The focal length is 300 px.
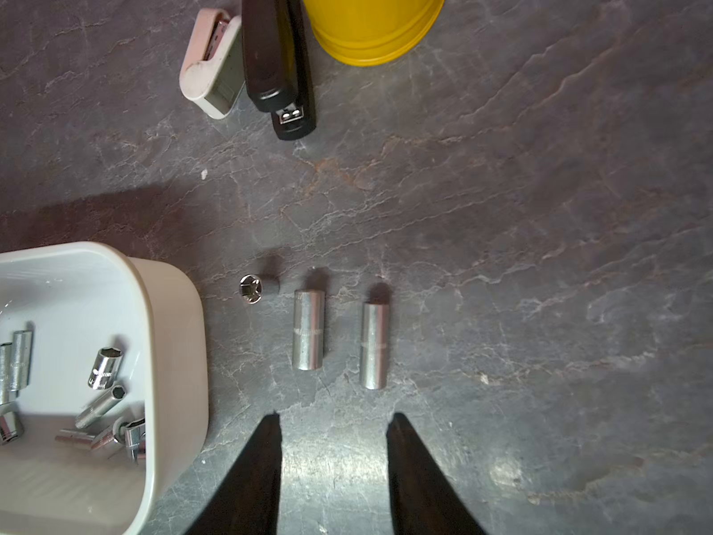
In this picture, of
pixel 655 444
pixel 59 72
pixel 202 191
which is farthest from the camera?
pixel 59 72

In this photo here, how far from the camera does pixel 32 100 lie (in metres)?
0.259

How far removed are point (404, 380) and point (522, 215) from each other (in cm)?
11.6

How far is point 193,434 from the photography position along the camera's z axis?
0.187m

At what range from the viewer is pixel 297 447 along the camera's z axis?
20.4 cm

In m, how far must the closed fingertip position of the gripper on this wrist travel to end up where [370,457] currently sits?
0.120

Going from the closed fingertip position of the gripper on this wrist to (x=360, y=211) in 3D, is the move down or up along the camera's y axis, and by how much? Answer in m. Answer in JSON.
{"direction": "up", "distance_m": 0.085}

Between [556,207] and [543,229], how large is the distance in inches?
0.53

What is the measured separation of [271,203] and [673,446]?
26.1 cm

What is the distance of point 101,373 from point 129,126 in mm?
191

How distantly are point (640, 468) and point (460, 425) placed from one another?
0.290 feet

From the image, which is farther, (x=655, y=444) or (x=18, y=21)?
(x=18, y=21)

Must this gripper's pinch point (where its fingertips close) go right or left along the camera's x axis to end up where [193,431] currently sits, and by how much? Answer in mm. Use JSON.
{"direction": "left", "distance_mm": 98}

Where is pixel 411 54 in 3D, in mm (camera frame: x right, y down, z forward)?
(35, -129, 198)

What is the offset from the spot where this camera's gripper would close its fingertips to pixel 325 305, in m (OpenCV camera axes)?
(-0.014, -0.026, 0.108)

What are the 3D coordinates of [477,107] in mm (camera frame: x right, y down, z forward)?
(73, -92, 191)

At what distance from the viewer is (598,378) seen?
0.177 m

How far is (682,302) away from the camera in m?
0.172

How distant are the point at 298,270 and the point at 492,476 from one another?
16.4 cm

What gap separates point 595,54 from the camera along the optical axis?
0.181 metres

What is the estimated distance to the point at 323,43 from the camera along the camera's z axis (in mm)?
200

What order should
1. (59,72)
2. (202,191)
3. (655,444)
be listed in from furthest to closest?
(59,72), (202,191), (655,444)

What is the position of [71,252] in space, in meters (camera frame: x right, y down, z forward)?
(-0.170, -0.008, 0.163)

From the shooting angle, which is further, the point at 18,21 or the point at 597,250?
the point at 18,21

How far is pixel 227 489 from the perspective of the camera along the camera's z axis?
0.210ft

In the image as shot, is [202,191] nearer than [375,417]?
No

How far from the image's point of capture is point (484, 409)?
18.6 cm
